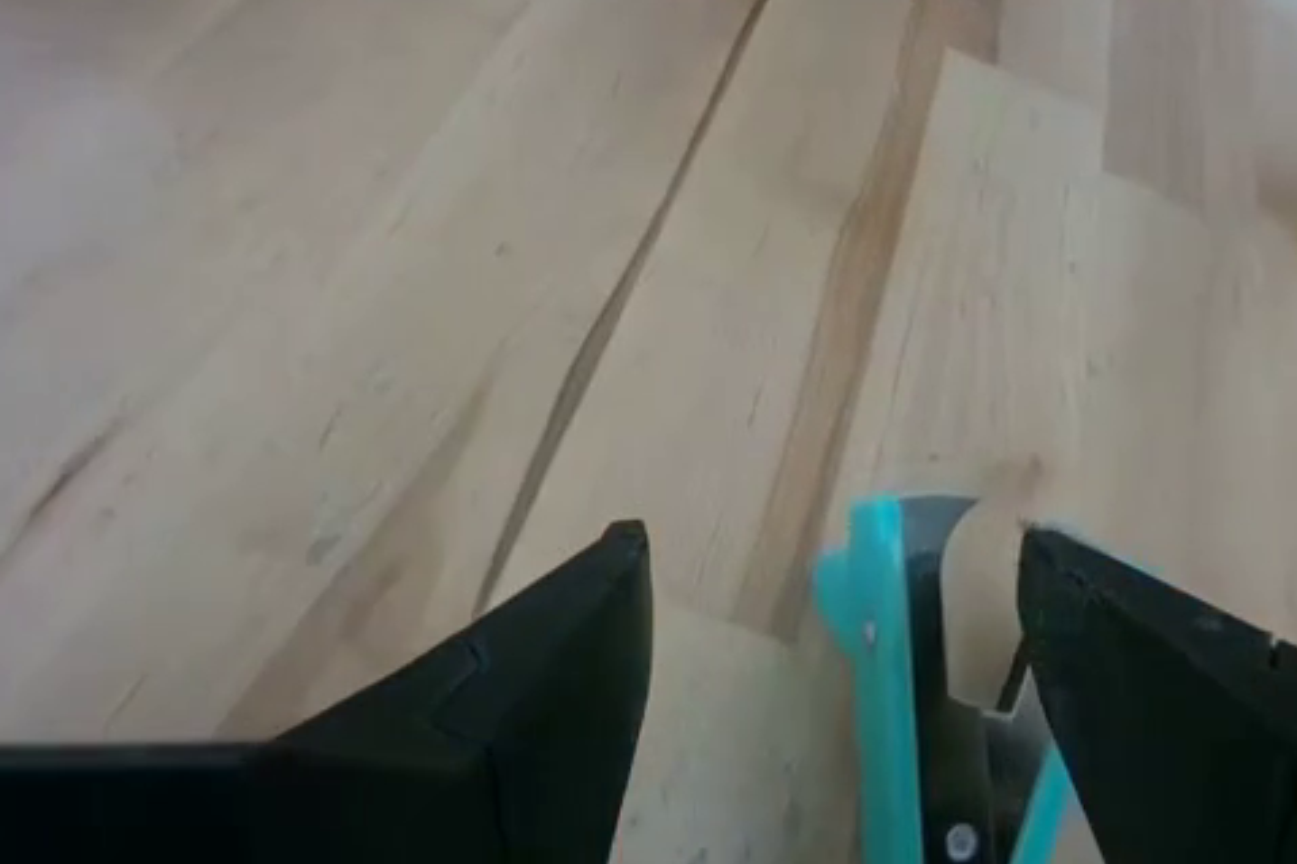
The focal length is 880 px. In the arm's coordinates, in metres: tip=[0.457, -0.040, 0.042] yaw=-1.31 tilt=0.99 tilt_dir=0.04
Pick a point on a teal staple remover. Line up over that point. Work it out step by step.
Teal staple remover: pixel (875, 654)
Spot straight below the gripper: (736, 678)
Offset right in the image ≈ 0.017 m
Offset up in the image ≈ -0.001 m
Image right, in the arm's axes = (cos(yaw), sin(yaw)) = (cos(-1.31), sin(-1.31)) = (0.258, -0.966)
Image up, in the arm's axes = (-sin(yaw), cos(yaw)) = (0.966, 0.258)
Move = offset right × image right + offset up × image up = 0.017 × (0.258, -0.966) + (-0.001) × (0.966, 0.258) = (0.003, -0.017) m
New position = tip + move = (0.457, -0.040) + (0.003, -0.017) = (0.460, -0.057) m
Distance to move = √(0.003² + (-0.017)²) = 0.017 m
Lined up already (within 0.02 m)? 0.017 < 0.02, so yes
